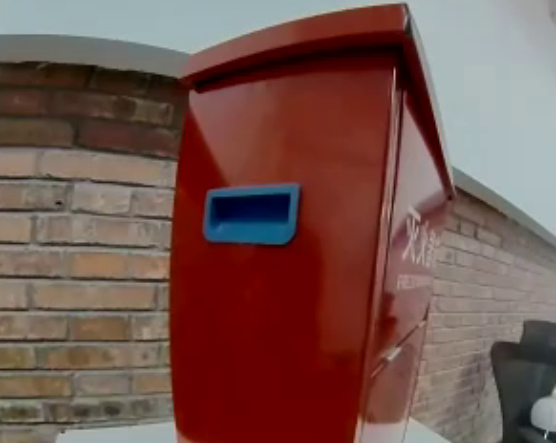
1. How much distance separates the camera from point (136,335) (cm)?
52.8 cm or so.
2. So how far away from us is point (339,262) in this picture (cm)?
The camera is 15.7 cm from point (339,262).
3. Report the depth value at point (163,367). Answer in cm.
It's 53.9 cm away.
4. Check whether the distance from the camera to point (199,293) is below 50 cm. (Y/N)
Y
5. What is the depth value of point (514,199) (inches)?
Roughly 33.5 in from the viewpoint.
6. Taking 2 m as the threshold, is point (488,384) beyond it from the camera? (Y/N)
N
